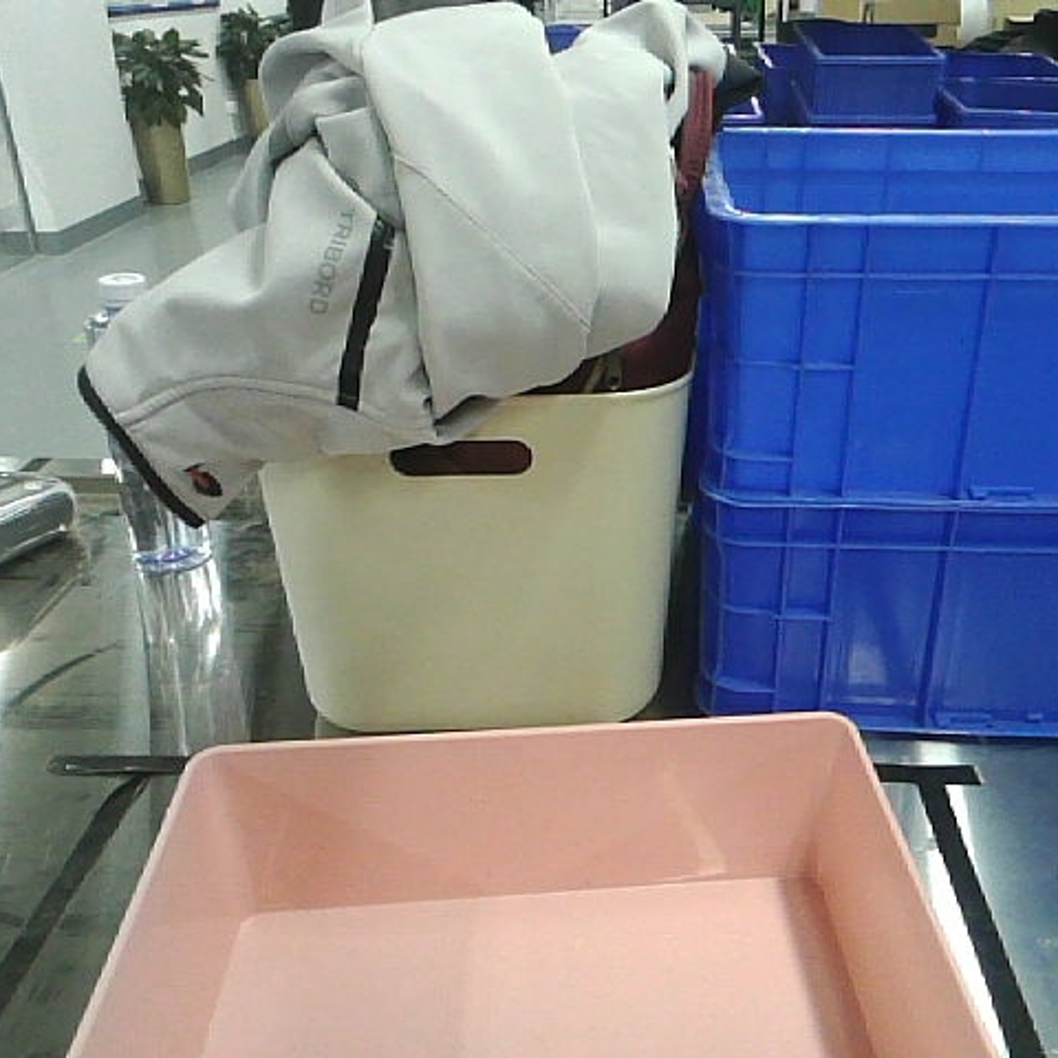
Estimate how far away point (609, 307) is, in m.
0.507
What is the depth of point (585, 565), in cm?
62.7
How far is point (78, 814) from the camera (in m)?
0.628
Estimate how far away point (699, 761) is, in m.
0.544
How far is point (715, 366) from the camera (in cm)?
61.6
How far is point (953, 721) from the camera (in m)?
0.683
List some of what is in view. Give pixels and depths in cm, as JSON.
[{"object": "pink plastic bin", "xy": [750, 878], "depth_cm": 57.4}, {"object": "grey jacket", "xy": [437, 214], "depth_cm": 45.9}, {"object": "cream plastic basket", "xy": [514, 567], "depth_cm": 62.6}, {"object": "clear water bottle", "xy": [170, 543], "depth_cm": 87.0}]
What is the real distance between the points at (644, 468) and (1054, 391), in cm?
22.8
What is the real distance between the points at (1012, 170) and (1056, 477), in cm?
32.6
